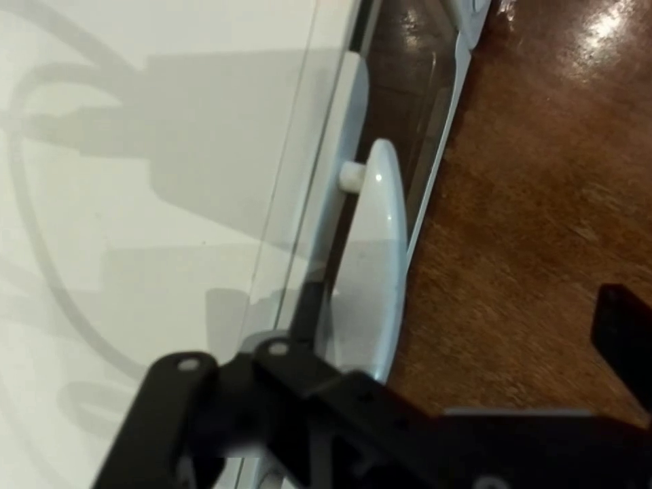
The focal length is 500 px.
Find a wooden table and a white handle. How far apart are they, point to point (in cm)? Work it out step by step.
Wooden table: pixel (573, 204), depth: about 32.2 cm
White handle: pixel (368, 271), depth: about 16.2 cm
Gap across the image: about 13.8 cm
Depth gap = 32.2 - 16.2 = 16.0 cm
Distance = sqrt(gap across the image^2 + depth gap^2) = sqrt(13.8^2 + 16.0^2) = 21.1 cm
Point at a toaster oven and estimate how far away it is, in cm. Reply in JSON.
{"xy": [213, 26], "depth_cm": 15.8}
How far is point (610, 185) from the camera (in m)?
0.31
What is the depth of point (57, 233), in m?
0.19
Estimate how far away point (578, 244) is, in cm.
32.4
